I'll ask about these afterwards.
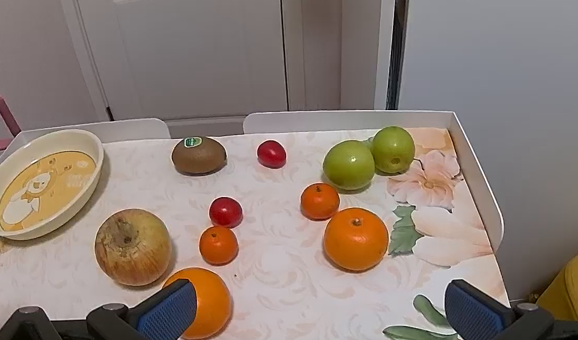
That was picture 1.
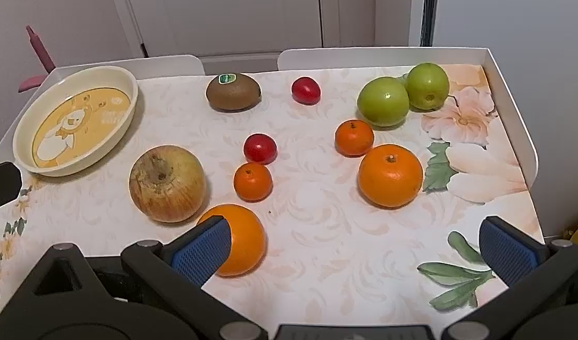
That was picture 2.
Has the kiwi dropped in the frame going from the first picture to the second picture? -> no
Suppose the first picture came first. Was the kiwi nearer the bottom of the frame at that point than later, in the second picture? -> yes
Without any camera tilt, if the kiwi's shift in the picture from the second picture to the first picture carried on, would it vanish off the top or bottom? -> bottom
